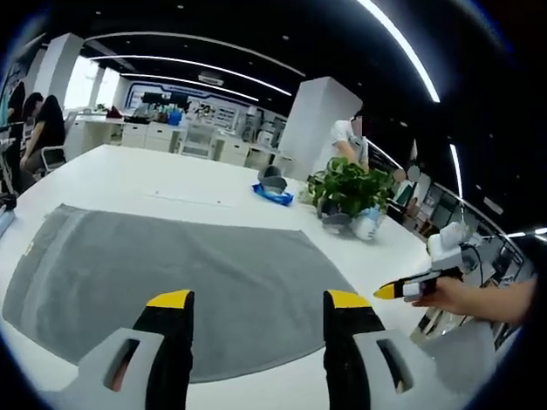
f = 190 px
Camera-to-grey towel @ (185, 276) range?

263 mm.

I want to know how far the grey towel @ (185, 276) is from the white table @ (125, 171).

537 mm.

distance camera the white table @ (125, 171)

517 mm.

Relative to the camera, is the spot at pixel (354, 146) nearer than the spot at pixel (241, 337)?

No.

